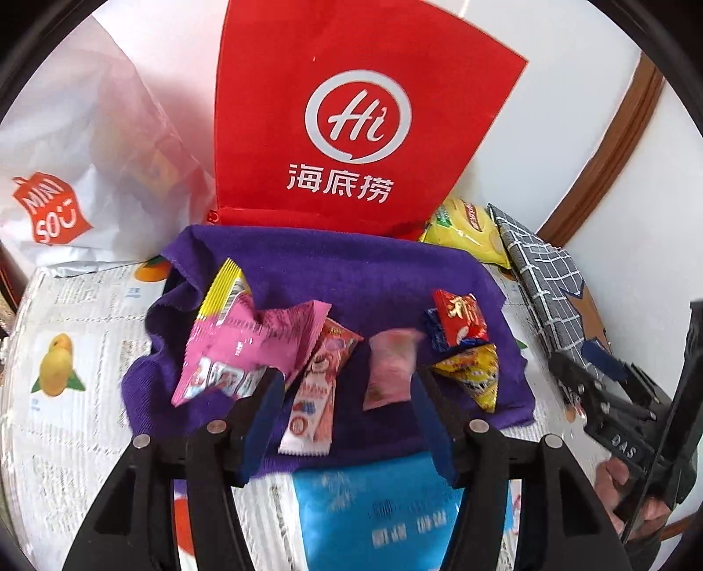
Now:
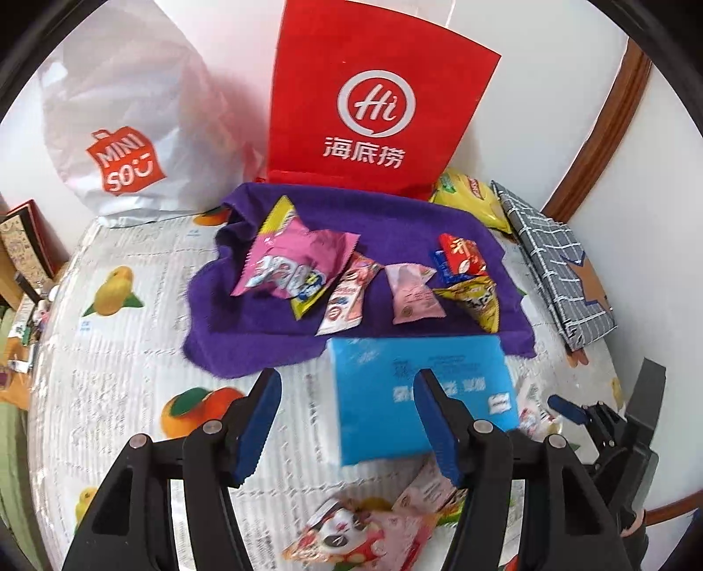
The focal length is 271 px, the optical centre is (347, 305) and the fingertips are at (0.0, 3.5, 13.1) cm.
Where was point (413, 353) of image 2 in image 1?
[396, 486]
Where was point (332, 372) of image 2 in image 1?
[297, 510]
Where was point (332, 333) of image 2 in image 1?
[297, 457]
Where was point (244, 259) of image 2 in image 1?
[183, 353]
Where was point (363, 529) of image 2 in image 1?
out of view
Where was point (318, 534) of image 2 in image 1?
out of view
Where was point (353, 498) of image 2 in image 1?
out of view
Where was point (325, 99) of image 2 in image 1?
[288, 113]
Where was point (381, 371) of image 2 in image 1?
[357, 519]
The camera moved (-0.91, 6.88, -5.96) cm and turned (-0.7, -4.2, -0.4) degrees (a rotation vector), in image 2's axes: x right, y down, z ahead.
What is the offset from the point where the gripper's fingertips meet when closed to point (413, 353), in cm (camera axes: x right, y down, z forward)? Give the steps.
Match in image 1: (396, 486)
Lens distortion: too large to triangulate
Estimated depth ≈ 18.4 cm
Right of the camera = (x − centre x) × depth ÷ focal length = (413 − 347) × 18.4 ÷ 271 = 4.5 cm
Down from the camera = (y − centre y) × depth ÷ focal length = (353 − 305) × 18.4 ÷ 271 = 3.3 cm
Offset = (right, down, depth) − fingertips = (4.5, 3.3, 18.4) − (0.0, 3.5, 13.1) = (4.5, -0.2, 5.3) cm
If I closed now, would that point be between the fingertips? no
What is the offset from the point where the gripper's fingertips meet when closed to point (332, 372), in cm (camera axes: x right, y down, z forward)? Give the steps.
Match in image 1: (297, 510)
Lens distortion: too large to triangulate
Estimated depth ≈ 17.1 cm
Right of the camera = (x − centre x) × depth ÷ focal length = (332 − 347) × 17.1 ÷ 271 = -0.9 cm
Down from the camera = (y − centre y) × depth ÷ focal length = (372 − 305) × 17.1 ÷ 271 = 4.2 cm
Offset = (right, down, depth) − fingertips = (-0.9, 4.2, 17.1) − (0.0, 3.5, 13.1) = (-0.9, 0.7, 4.0) cm
If I closed now, would that point be between the fingertips? no
